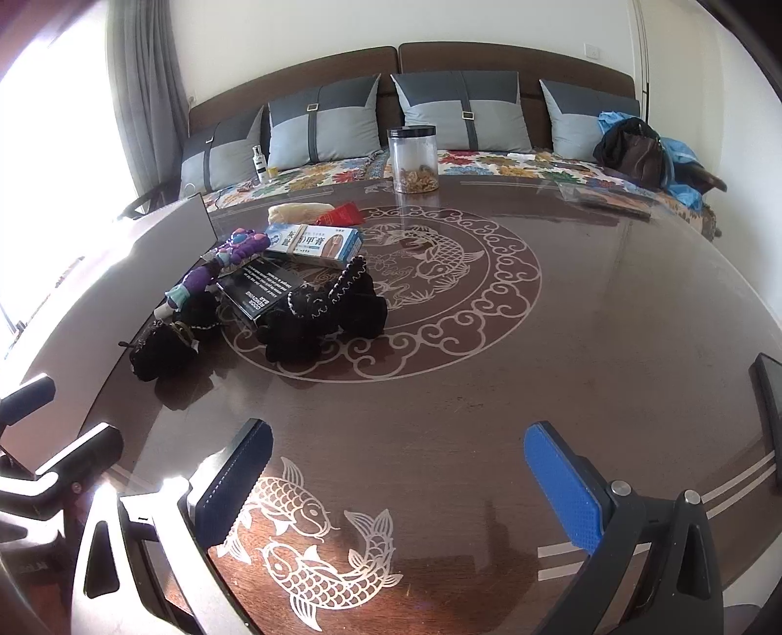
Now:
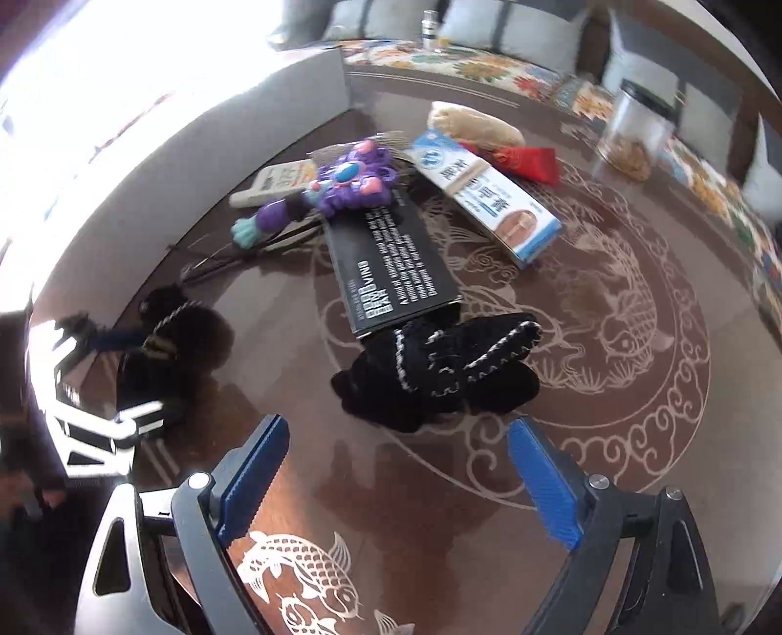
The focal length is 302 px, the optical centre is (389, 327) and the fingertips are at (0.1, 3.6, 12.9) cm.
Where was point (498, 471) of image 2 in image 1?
[378, 363]
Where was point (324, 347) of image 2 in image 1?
[239, 356]
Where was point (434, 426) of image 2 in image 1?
[321, 360]
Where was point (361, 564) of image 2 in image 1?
[312, 471]
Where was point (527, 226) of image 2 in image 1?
[338, 242]
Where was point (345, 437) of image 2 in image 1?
[267, 389]
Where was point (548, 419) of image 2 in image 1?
[400, 324]
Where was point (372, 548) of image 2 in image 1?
[314, 453]
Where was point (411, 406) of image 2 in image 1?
[302, 334]
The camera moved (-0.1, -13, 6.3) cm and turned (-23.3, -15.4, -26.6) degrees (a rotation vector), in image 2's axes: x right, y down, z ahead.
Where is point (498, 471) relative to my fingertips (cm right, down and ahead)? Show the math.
Match in image 1: (378, 363)
Lens distortion: too large to triangulate
Depth by eye ≈ 14.3 cm
Right of the camera ≈ 5.9 cm
Down from the camera ≈ 7.8 cm
Offset = (right, down, depth) - fingertips = (5.9, 7.8, 14.3) - (0.1, 3.6, 12.9) = (5.8, 4.2, 1.4) cm
Is that point where the fingertips would close? no
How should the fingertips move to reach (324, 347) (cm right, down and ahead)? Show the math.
Match in image 1: (239, 356)
Lens distortion: small
With the camera's turn undone = (239, 356) rotated by (23.3, 15.4, 26.6) degrees = (352, 184)
Disparity in y = 184 - 347 = -163 px
Pixels from centre = 184 - 327 = -143 px
Depth = (focal length · move down - pixels from centre · move ahead) / disparity = (302 · (-13) - (-143) · 6.3) / (-163) = (-3926 - (-900.9)) / (-163) = -3025.1 / (-163) = 18.6 cm
Right of the camera = (x - centre x) · depth / focal length = (324 - 389) · 18.6 / 302 = -4.0 cm
Down from the camera = (y - centre y) · depth / focal length = (347 - 327) · 18.6 / 302 = 1.2 cm
Offset = (right, down, depth) - fingertips = (-4.0, 1.2, 18.6) - (0.1, 3.6, 12.9) = (-4.1, -2.4, 5.7) cm
Is that point where the fingertips would close? no
